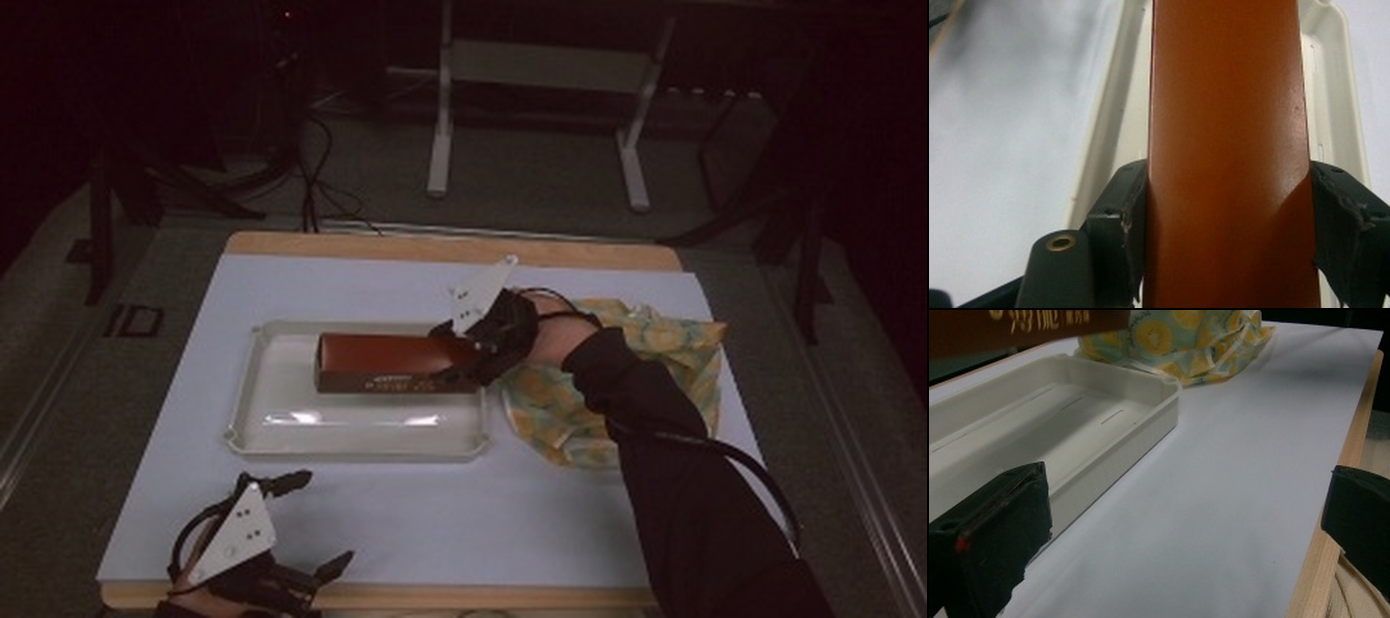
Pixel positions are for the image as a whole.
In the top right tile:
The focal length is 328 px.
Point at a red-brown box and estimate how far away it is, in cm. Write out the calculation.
Location: (1227, 141)
Endpoints: (1149, 171), (1307, 171)
Apparent size = 1307 − 1149 = 158 px
Physical size ≈ 4.1 cm
Depth = focal length × physical size / apparent size = 328 × 4.1 / 158 = 8.5 cm
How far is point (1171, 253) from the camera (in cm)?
8.2
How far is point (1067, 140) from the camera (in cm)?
24.8
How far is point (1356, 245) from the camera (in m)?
0.067
